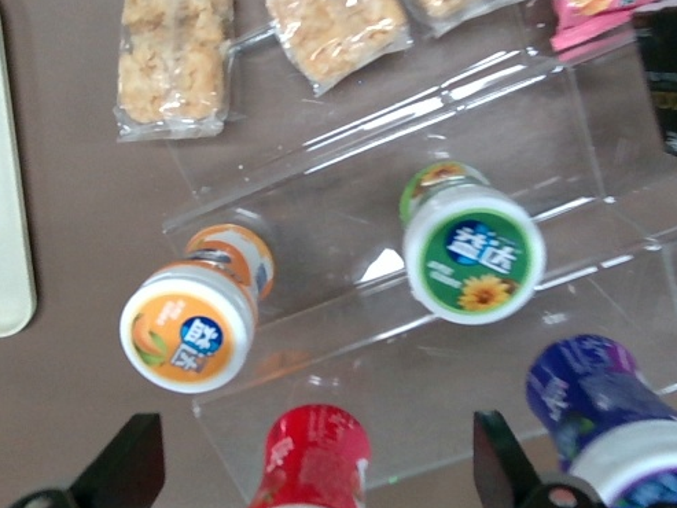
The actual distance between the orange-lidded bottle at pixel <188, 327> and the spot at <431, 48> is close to 23.2 centimeters.
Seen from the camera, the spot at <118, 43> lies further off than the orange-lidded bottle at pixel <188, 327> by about 12.8 centimeters.
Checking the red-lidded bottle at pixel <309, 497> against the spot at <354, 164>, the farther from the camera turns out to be the spot at <354, 164>.
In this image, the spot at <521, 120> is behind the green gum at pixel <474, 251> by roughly 14.0 centimeters.
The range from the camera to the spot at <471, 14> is 28.0 centimeters.
